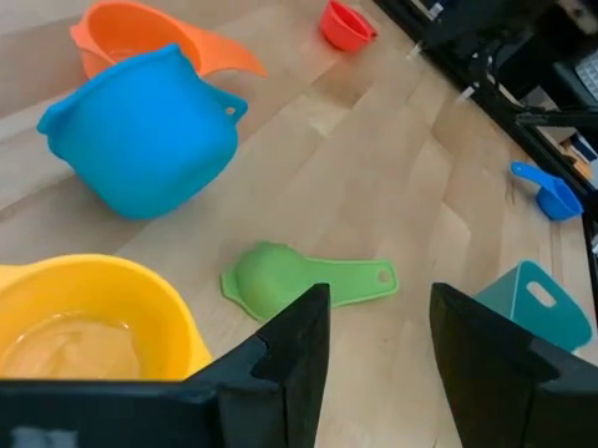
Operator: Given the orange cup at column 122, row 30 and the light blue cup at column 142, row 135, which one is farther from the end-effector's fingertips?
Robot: orange cup
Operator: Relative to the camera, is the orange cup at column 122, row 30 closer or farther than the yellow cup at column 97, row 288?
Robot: farther
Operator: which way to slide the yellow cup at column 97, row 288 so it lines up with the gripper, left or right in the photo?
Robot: right
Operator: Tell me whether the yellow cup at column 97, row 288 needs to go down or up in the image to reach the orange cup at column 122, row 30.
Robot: up
